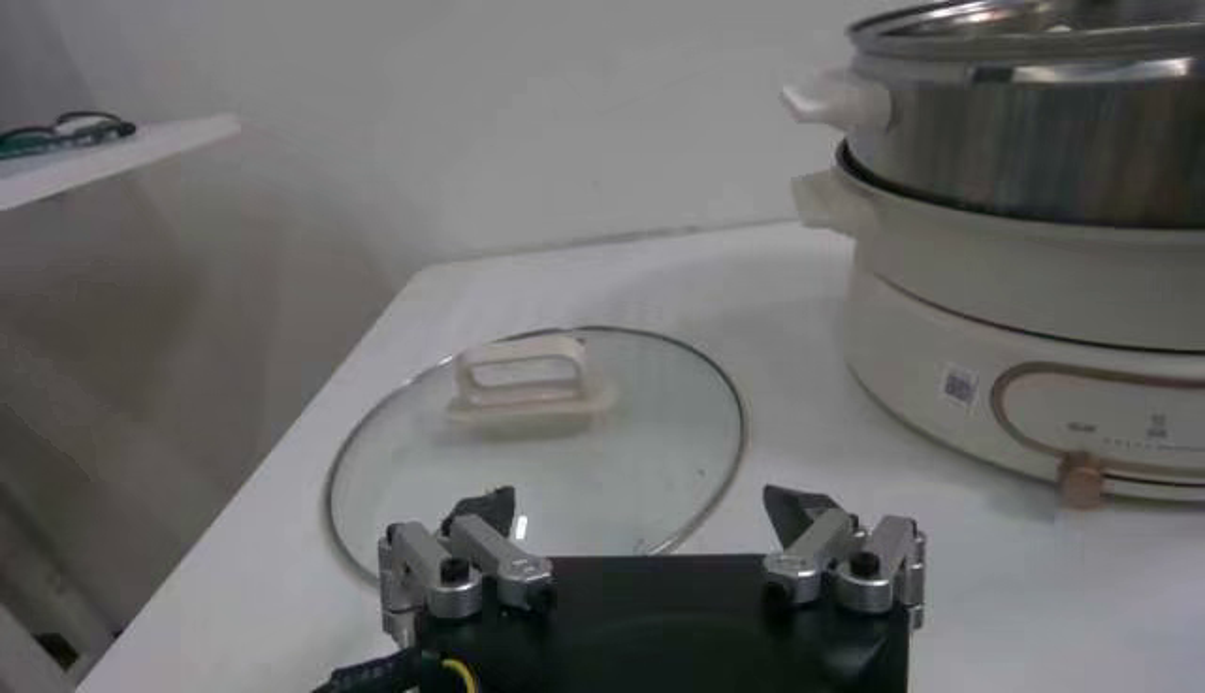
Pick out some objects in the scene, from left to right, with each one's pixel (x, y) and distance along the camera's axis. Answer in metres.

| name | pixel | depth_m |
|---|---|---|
| glass pot lid | [609, 441] | 0.413 |
| white electric cooker | [1074, 356] | 0.278 |
| stainless steel steamer pot | [1083, 112] | 0.234 |

